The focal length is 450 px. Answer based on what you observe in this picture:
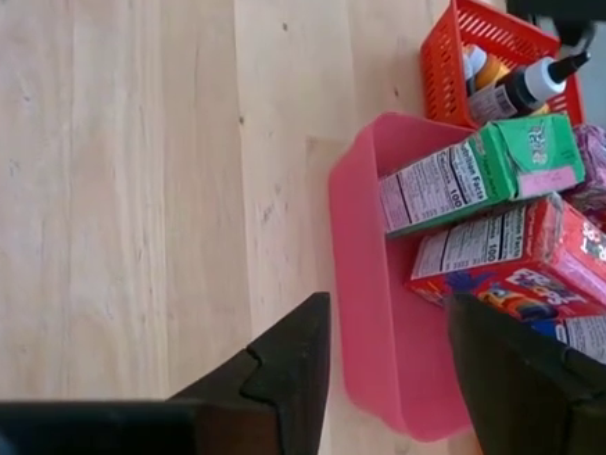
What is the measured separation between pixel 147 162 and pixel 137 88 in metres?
0.045

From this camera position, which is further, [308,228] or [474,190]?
[308,228]

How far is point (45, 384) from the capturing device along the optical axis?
0.726 ft

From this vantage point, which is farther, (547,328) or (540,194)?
(547,328)

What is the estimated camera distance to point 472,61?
36.5 centimetres

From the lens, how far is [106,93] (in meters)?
0.262

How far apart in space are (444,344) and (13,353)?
264mm

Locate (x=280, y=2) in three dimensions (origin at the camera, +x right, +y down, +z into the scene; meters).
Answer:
(-0.015, -0.162, 0.328)

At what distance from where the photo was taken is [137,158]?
0.262m

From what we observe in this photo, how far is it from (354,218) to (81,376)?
16.5cm

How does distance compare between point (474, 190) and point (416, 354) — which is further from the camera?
point (416, 354)

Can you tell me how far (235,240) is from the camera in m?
0.276

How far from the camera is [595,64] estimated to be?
2.102 metres

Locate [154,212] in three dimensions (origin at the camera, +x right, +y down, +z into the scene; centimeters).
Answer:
(-8.2, -0.8, 26.0)

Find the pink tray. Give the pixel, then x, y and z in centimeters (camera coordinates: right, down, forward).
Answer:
(369, 286), at (3.8, 3.4, 25.4)

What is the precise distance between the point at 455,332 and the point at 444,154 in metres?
0.169

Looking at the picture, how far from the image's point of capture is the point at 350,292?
0.278m

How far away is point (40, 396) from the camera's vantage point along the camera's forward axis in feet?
0.720
